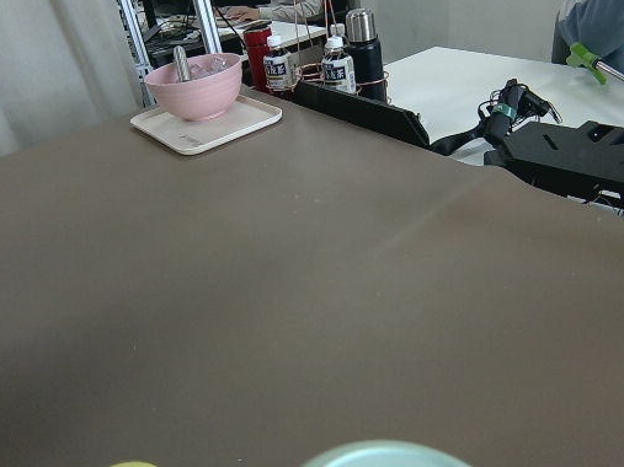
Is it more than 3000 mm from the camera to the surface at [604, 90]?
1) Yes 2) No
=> 2
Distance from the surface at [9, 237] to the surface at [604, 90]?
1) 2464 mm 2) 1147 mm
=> 2
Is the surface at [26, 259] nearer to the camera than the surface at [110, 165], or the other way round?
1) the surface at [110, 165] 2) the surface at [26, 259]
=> 2
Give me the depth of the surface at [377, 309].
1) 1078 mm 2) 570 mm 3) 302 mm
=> 2
